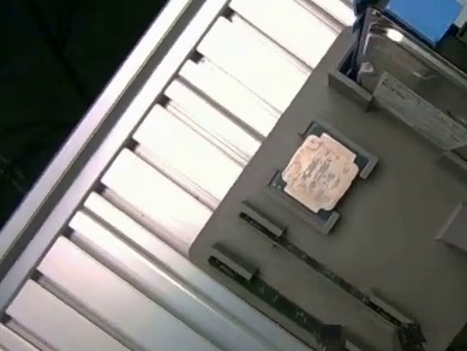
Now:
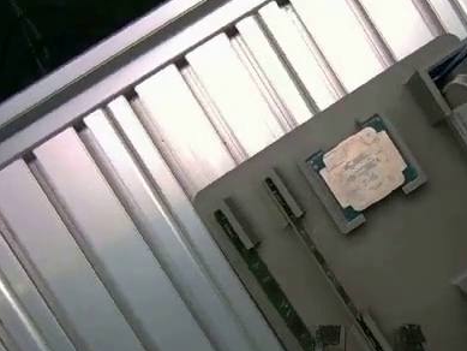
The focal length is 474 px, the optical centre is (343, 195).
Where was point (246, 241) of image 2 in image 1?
[245, 273]
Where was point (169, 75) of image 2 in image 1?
[126, 158]
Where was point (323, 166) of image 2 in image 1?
[285, 184]
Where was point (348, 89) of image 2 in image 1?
[281, 109]
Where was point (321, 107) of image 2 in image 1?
[264, 134]
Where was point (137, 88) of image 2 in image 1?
[103, 180]
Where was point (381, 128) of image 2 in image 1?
[321, 131]
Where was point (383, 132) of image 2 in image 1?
[324, 135]
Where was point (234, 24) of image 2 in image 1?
[163, 93]
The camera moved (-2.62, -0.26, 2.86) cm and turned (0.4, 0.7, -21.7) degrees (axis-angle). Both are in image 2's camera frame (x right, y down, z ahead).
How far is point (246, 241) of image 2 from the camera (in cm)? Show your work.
In image 1: (245, 273)
Lens distortion: small
With the camera's turn undone = (245, 273) rotated by (-0.4, -0.7, 21.7) degrees = (216, 234)
Disparity in x = 216 - 246 = -30 px
Pixels from centre = 216 - 343 = -127 px
Depth = (focal length · move right - pixels from centre · move ahead) / disparity = (474 · (-2.62) - (-127) · 2.86) / (-30) = (-1241.88 - (-363.22)) / (-30) = -878.66 / (-30) = 29.3 cm
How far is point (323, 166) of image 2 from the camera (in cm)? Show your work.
In image 1: (285, 184)
Lens distortion: small
With the camera's turn undone = (285, 184) rotated by (-0.4, -0.7, 21.7) degrees = (287, 165)
Disparity in x = 287 - 323 = -36 px
Pixels from centre = 287 - 343 = -56 px
Depth = (focal length · move right - pixels from centre · move ahead) / disparity = (474 · (-2.62) - (-56) · 2.86) / (-36) = (-1241.88 - (-160.16)) / (-36) = -1081.72 / (-36) = 30.0 cm
